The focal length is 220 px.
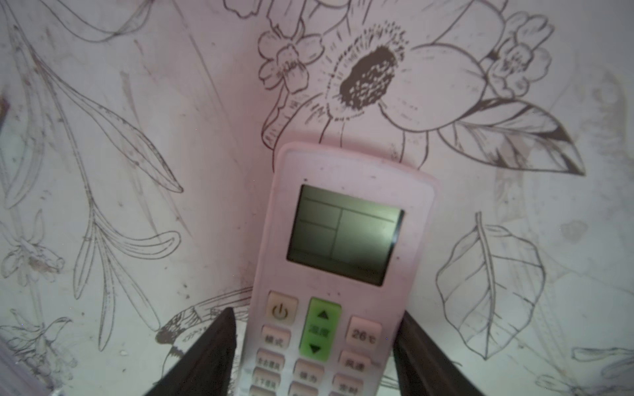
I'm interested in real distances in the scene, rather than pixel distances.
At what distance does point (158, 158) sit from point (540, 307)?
0.551ft

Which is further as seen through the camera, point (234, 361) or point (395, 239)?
point (234, 361)

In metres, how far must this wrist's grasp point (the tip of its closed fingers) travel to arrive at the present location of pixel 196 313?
0.057

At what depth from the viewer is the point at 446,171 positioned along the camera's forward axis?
0.277ft

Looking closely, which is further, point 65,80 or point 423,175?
point 65,80

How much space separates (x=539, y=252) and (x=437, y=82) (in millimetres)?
72

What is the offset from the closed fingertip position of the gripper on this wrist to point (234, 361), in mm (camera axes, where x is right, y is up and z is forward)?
(-37, -28, 16)

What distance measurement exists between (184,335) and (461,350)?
0.423ft

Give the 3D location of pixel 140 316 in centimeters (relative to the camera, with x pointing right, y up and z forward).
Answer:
(-8.6, -5.9, 11.3)

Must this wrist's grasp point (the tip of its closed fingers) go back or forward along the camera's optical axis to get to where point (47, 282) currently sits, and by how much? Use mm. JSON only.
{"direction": "forward", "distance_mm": 22}

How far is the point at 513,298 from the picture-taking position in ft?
0.294

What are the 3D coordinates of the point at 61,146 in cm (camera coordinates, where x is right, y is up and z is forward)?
(-11.4, 2.0, 10.2)

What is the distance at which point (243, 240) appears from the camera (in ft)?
0.325

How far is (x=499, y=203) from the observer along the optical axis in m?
0.084

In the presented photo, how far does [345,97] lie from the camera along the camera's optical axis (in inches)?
3.32

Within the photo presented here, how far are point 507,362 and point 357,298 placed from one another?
76 millimetres

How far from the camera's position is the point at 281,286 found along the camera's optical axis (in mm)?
81

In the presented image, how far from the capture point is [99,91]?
0.096 m

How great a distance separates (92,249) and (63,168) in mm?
38

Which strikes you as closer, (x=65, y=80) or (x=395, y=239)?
(x=395, y=239)

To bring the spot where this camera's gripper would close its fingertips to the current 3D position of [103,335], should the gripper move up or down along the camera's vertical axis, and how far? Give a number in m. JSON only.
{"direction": "down", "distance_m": 0.020}

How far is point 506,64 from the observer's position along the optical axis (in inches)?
3.03

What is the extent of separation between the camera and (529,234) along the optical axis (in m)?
0.085

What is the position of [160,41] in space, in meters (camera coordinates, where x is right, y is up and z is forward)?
(-0.060, 0.056, 0.089)

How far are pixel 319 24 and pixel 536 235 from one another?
0.361 ft
